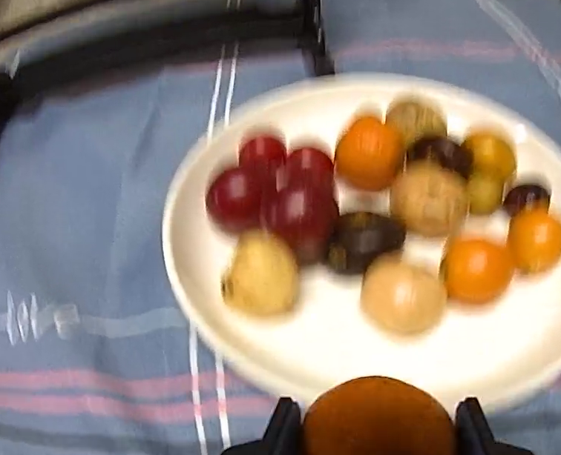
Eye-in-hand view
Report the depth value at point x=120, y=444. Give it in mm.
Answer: 198
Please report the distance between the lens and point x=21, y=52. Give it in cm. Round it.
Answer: 53
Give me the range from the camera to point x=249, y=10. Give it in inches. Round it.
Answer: 16
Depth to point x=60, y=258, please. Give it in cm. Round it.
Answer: 28
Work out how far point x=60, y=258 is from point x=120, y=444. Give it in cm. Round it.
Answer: 14
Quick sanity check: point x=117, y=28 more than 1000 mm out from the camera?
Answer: Nope
